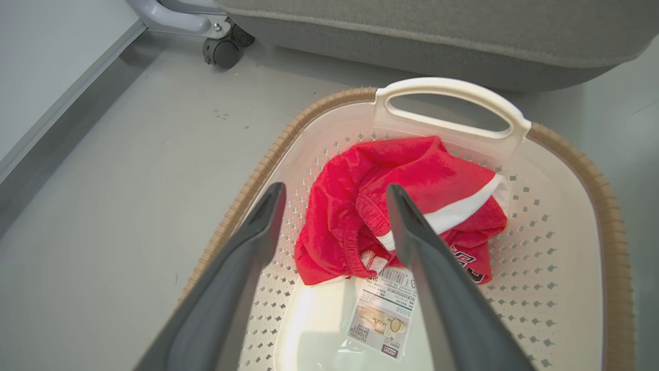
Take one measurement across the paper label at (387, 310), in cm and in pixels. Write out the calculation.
True size ~ 5.8 cm
Edges: (356, 301), (411, 317)
Size in pixels = sqrt((411 - 356)**2 + (317 - 301)**2) = 57 px
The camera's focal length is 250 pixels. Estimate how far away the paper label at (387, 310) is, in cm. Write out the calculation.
Distance from the camera = focal length * true size / size in pixels = 250 * 5.8 / 57 = 25.4 cm
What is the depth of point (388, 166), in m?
0.24
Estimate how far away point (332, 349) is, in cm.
25.5
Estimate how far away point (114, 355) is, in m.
0.28
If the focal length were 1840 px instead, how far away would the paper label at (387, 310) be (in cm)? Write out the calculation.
Distance from the camera = focal length * true size / size in pixels = 1840 * 5.8 / 57 = 187.2 cm
